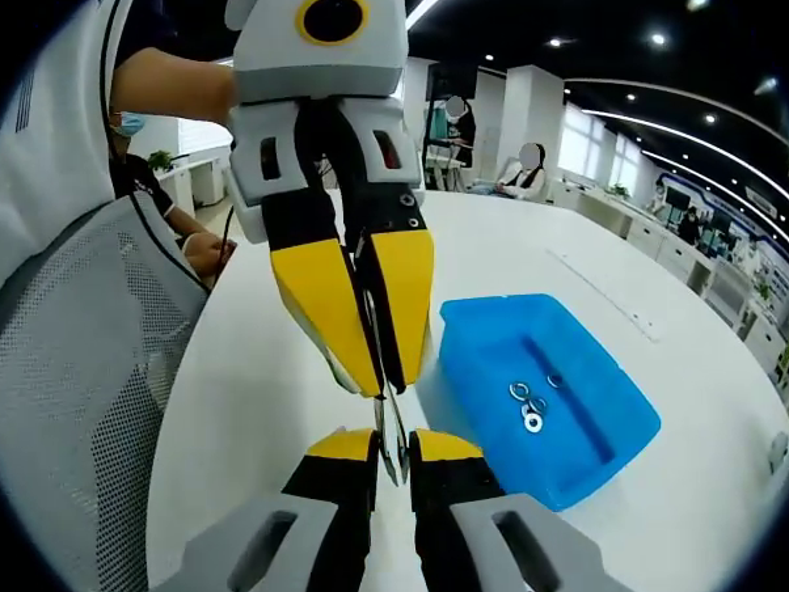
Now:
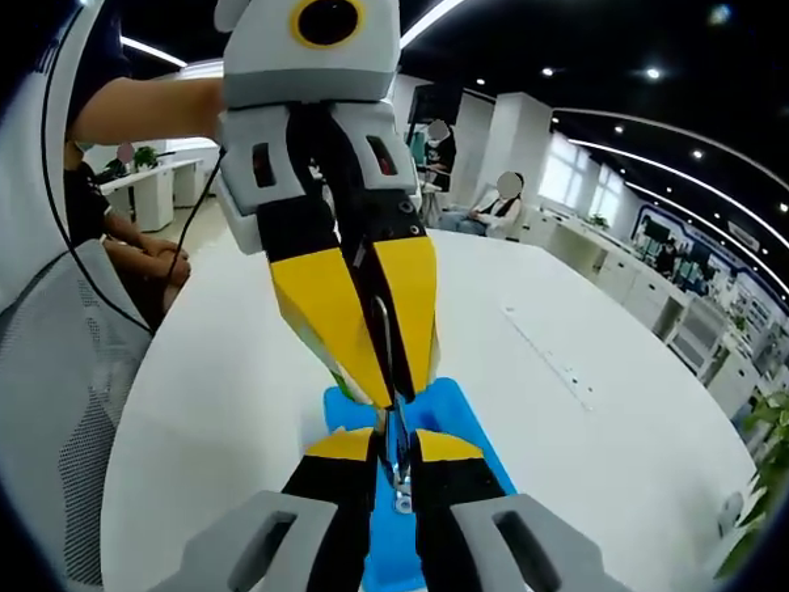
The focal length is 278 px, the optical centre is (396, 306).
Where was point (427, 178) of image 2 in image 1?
[451, 154]
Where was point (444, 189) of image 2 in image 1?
[467, 164]
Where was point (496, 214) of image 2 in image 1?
[521, 185]
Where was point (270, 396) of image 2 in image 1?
hidden
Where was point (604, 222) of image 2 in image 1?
[625, 191]
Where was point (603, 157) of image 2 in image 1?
[618, 126]
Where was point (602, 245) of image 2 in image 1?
[626, 213]
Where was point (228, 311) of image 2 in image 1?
hidden
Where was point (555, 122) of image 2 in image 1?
[567, 93]
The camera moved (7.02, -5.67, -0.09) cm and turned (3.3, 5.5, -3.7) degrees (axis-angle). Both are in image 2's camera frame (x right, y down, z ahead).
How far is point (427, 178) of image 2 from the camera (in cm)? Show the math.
Match in image 1: (451, 154)
Lens distortion: too large to triangulate
Depth: about 226.3 cm
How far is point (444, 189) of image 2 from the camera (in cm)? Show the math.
Match in image 1: (467, 164)
Lens distortion: too large to triangulate
Depth: about 251.4 cm
